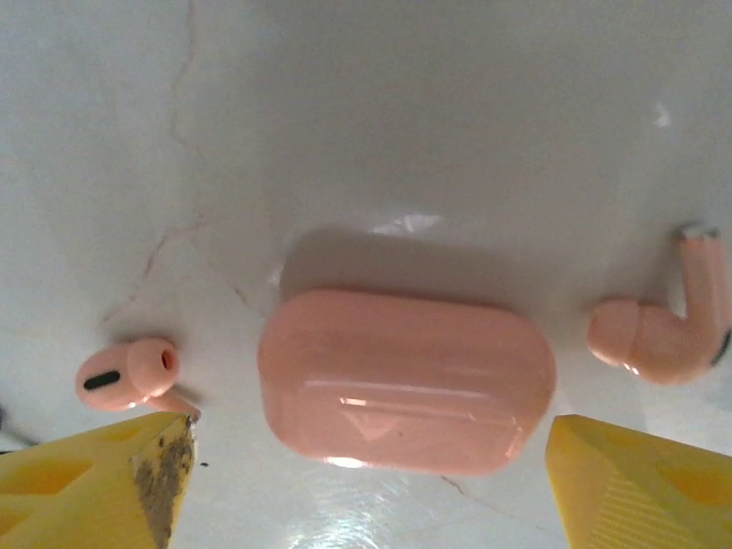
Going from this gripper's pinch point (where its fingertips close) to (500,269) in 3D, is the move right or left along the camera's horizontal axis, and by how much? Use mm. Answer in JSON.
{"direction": "right", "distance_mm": 26}

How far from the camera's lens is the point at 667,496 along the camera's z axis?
6.0 cm

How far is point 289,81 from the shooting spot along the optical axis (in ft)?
0.229

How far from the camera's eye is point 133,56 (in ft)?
0.226

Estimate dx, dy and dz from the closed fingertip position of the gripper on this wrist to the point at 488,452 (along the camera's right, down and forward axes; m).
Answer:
(0.024, 0.003, -0.002)

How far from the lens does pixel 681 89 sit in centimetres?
6.7

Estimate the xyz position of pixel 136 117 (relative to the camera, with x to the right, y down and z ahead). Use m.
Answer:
(-0.038, -0.026, 0.075)

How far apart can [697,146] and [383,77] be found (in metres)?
0.052

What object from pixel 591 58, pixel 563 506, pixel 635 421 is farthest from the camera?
pixel 635 421

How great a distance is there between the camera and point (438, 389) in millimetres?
84

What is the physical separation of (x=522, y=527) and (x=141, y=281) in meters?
0.148

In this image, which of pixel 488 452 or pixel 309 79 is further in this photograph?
pixel 488 452

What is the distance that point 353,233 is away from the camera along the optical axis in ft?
0.282

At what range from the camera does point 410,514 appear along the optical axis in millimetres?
155

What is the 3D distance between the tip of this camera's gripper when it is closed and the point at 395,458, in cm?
0.8

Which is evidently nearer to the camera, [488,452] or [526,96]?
[526,96]

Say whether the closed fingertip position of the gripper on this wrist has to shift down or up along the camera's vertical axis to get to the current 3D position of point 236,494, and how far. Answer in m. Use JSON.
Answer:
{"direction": "down", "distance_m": 0.043}

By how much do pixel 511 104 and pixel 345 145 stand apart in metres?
0.027

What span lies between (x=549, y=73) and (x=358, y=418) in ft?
0.226

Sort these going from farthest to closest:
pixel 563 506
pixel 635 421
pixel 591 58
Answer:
pixel 635 421 → pixel 563 506 → pixel 591 58

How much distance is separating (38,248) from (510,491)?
0.476 ft

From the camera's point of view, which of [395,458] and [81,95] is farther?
[395,458]

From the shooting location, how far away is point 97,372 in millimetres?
101

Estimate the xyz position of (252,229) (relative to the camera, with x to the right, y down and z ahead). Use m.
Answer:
(-0.021, -0.008, 0.087)

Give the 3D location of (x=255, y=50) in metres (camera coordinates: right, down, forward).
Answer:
(-0.016, -0.034, 0.067)

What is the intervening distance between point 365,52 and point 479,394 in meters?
0.062

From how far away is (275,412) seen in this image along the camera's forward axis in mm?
93
